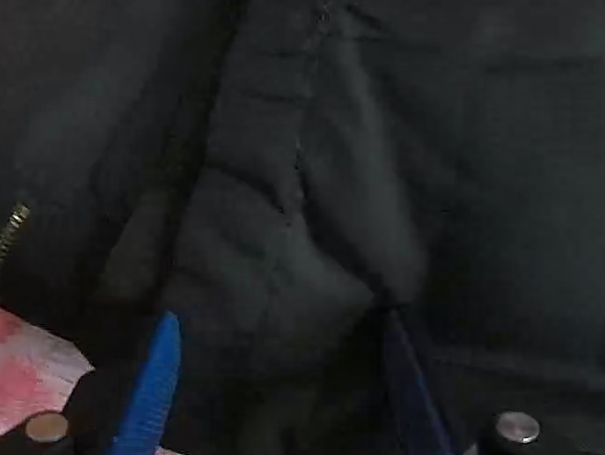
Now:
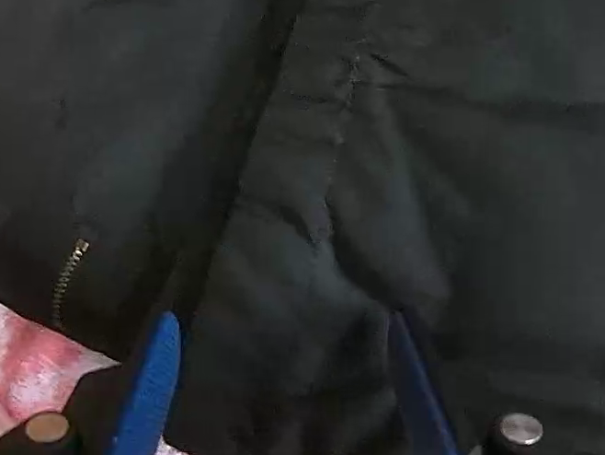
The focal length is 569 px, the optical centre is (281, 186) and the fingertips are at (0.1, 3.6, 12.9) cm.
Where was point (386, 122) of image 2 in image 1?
[358, 79]
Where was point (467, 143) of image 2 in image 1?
[446, 103]
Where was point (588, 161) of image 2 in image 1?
[579, 125]
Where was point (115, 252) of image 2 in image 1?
[59, 219]
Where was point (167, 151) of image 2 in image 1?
[119, 110]
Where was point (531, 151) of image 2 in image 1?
[516, 114]
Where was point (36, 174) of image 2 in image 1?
out of view
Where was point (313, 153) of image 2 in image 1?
[282, 114]
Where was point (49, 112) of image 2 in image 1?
out of view
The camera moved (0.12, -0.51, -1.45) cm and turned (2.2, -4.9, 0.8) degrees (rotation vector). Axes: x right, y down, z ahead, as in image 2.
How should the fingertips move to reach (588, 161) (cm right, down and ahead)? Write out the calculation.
Match in image 1: (579, 125)
Lens distortion: too large to triangulate
Estimated depth ≈ 12.4 cm
Right of the camera ≈ 7.5 cm
Down from the camera ≈ -0.6 cm
Offset = (right, down, depth) − fingertips = (7.5, -0.6, 12.4) − (0.1, 3.6, 12.9) = (7.4, -4.2, -0.5) cm
Between the fingers? no
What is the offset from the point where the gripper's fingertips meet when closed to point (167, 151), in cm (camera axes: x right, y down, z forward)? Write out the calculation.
Match in image 1: (119, 110)
Lens distortion: too large to triangulate
Estimated depth ≈ 20.3 cm
Right of the camera = (x − centre x) × depth / focal length = (167 − 281) × 20.3 / 569 = -4.1 cm
Down from the camera = (y − centre y) × depth / focal length = (151 − 186) × 20.3 / 569 = -1.2 cm
Offset = (right, down, depth) − fingertips = (-4.1, -1.2, 20.3) − (0.1, 3.6, 12.9) = (-4.2, -4.8, 7.4) cm
Between the fingers? no
